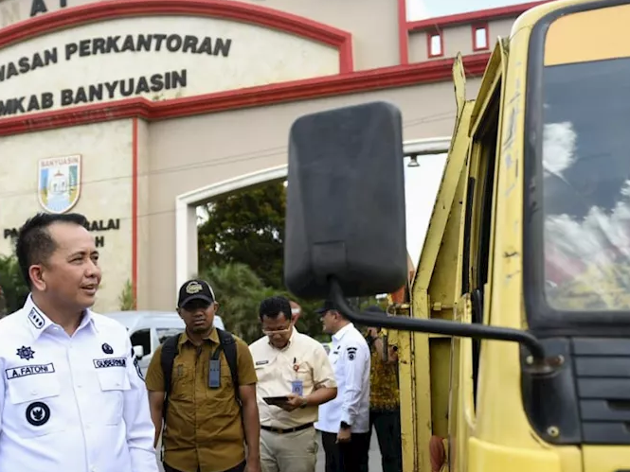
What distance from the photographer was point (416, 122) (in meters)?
14.7

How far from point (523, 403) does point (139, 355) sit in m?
10.2

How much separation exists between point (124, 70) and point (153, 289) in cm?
486

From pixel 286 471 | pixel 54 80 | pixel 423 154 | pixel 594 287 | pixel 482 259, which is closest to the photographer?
pixel 594 287

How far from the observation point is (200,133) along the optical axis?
16265 mm

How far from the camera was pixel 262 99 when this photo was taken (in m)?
15.7

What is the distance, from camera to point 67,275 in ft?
8.27

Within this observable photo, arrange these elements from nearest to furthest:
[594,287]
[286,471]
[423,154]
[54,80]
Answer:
[594,287] < [286,471] < [423,154] < [54,80]

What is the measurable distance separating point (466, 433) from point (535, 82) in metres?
0.91

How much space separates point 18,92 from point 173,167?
4.62 meters

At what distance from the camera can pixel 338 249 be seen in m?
1.78

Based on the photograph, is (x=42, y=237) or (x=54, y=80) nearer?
(x=42, y=237)

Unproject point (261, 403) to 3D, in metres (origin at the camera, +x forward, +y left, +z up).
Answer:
(5.49, 0.37, -1.13)

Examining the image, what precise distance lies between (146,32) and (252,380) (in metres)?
14.0

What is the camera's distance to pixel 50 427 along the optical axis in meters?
2.38

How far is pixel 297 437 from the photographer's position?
17.8ft

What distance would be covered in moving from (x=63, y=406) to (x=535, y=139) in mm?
1550

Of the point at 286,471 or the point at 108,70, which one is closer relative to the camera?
the point at 286,471

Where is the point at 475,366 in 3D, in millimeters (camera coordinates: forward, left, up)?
(2475, -473, -390)

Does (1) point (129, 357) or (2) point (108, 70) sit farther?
(2) point (108, 70)

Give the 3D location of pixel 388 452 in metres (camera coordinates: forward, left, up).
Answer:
(7.38, -0.66, -1.95)

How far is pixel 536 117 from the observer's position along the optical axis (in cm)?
204

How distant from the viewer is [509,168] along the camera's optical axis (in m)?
2.06
